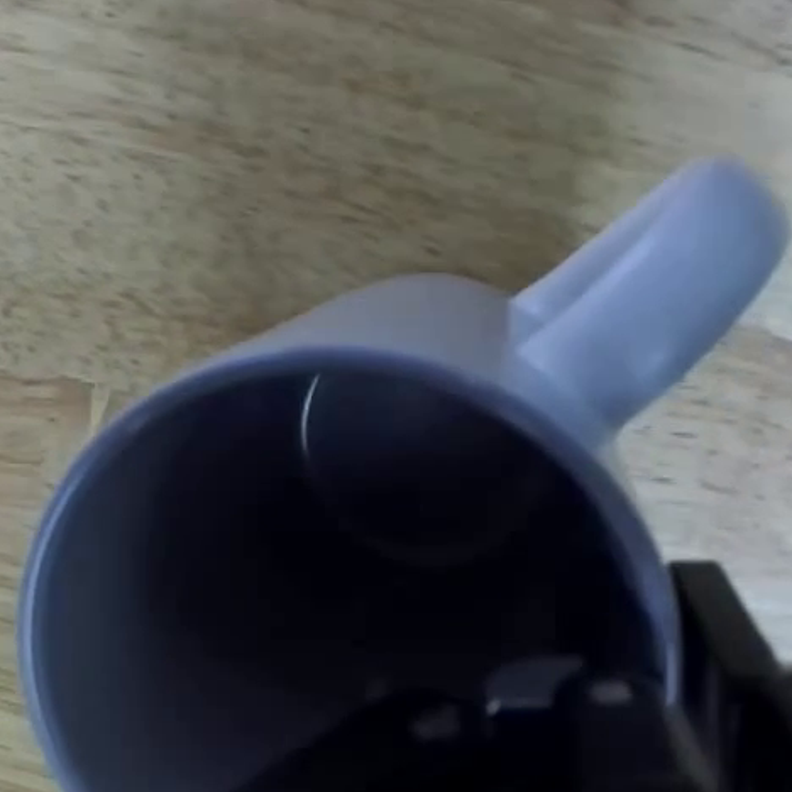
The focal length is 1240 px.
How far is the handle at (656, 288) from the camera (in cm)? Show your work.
Physical span ≈ 2.4 cm
Endpoints: (608, 227), (706, 352)
Apparent span = √((706 - 608)² + (352 - 227)²) = 159 px
Depth = focal length · physical span / apparent span = 1240 · 2.4 / 159 = 18.7 cm
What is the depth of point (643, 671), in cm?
14.3
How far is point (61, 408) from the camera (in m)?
0.285
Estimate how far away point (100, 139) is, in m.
0.266
